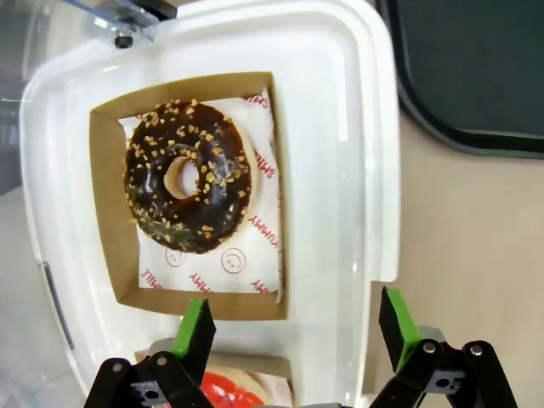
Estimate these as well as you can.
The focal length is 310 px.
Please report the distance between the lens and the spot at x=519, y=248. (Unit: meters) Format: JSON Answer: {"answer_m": 0.180}
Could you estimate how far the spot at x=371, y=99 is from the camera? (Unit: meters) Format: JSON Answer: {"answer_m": 0.158}
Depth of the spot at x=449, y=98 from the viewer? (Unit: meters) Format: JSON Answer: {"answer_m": 0.168}
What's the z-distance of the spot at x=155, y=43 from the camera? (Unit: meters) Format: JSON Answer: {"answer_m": 0.175}
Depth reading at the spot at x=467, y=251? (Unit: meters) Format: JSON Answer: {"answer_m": 0.188}
